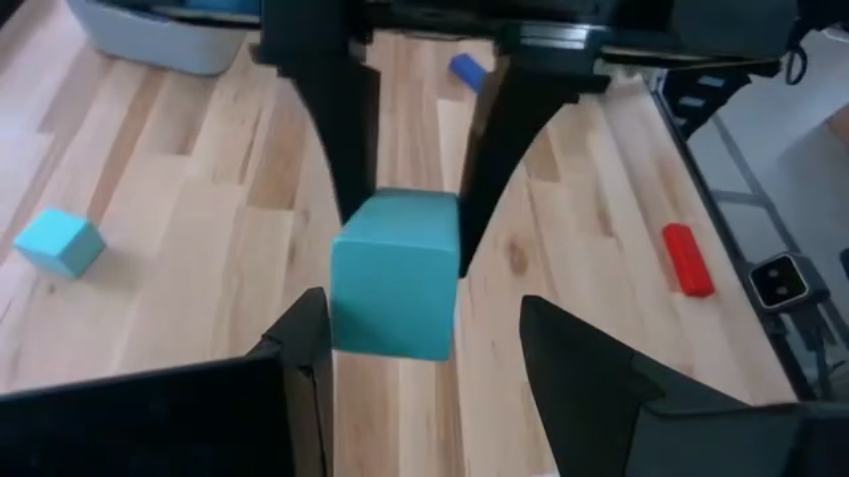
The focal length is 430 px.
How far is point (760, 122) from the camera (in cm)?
237.9
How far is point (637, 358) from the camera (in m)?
0.072
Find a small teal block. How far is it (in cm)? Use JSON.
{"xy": [60, 241], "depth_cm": 26.7}
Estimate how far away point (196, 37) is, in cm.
37.1
